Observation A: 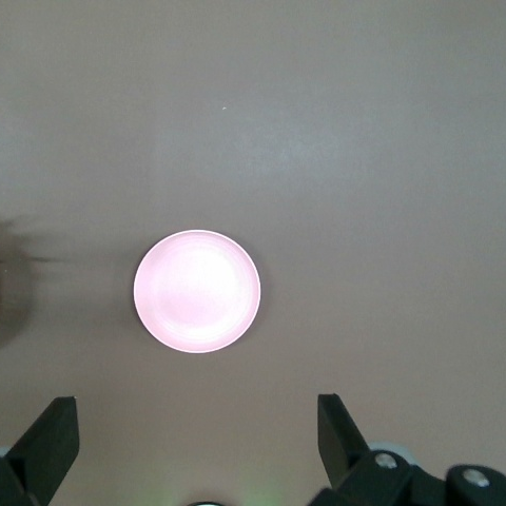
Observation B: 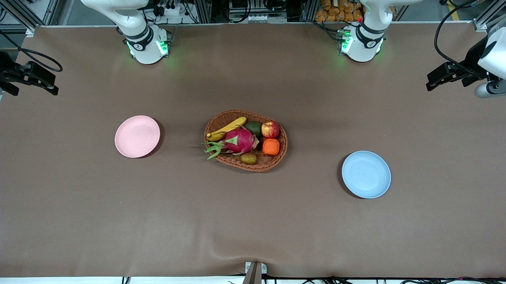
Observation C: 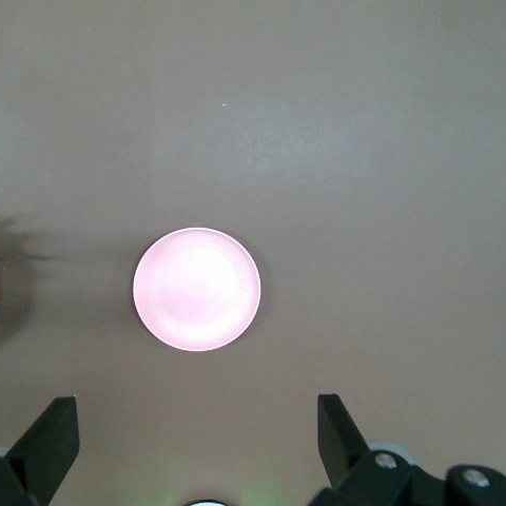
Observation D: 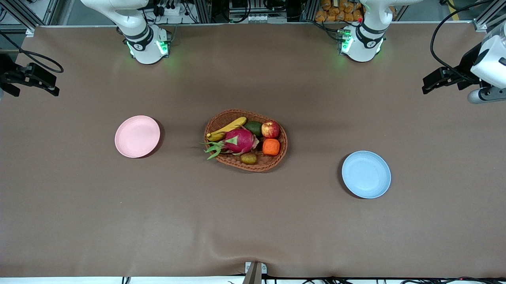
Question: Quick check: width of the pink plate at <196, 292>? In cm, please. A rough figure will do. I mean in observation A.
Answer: 20 centimetres

